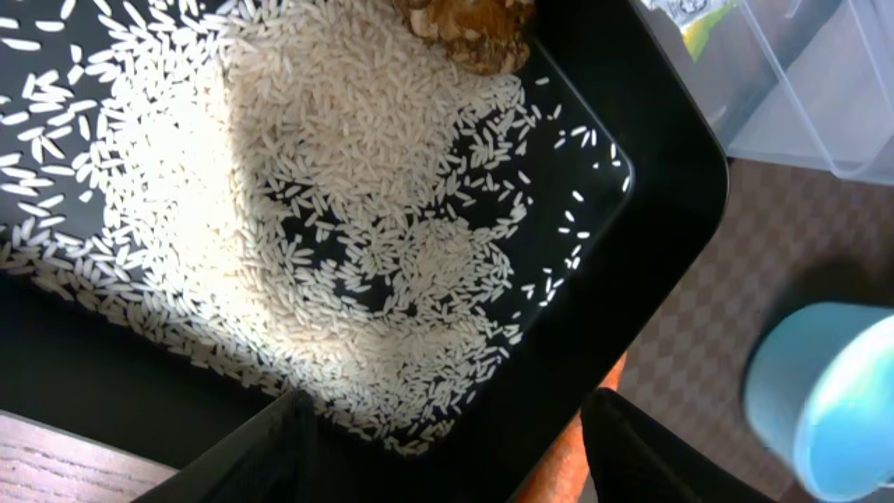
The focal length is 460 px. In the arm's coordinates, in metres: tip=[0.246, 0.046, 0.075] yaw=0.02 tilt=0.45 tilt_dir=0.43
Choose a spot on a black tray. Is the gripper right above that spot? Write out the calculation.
Black tray: at (91, 382)
Where the gripper would land: (357, 285)
Offset right in the image ≈ -0.078 m
Offset up in the image ≈ -0.009 m
Image right, in the arm's axes = (cos(yaw), sin(yaw)) = (cos(0.02), sin(0.02)) = (1.000, 0.020)
Image up, in the arm's axes = (-sin(yaw), cos(yaw)) = (-0.020, 1.000)
Move = offset right × image right + offset up × image up = -0.078 × (1.000, 0.020) + (-0.009) × (-0.020, 1.000) = (-0.078, -0.011) m
Goal = tip + move = (0.246, 0.046) + (-0.078, -0.011) = (0.168, 0.035) m
Distance to move = √((-0.078)² + (-0.011)²) = 0.079 m
Lined up (within 0.02 m)? 0.079 ≥ 0.02, so no
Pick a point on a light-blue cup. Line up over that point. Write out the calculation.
Light-blue cup: at (820, 370)
Where the gripper would land: (357, 285)
Offset right in the image ≈ 0.243 m
Offset up in the image ≈ -0.071 m
Image right, in the arm's axes = (cos(yaw), sin(yaw)) = (cos(0.02), sin(0.02)) = (1.000, 0.020)
Image up, in the arm's axes = (-sin(yaw), cos(yaw)) = (-0.020, 1.000)
Move = offset right × image right + offset up × image up = 0.243 × (1.000, 0.020) + (-0.071) × (-0.020, 1.000) = (0.244, -0.066) m
Goal = tip + move = (0.246, 0.046) + (0.244, -0.066) = (0.490, -0.020) m
Distance to move = √(0.244² + (-0.066)²) = 0.253 m
Already lined up (within 0.02 m)? 0.253 ≥ 0.02, so no
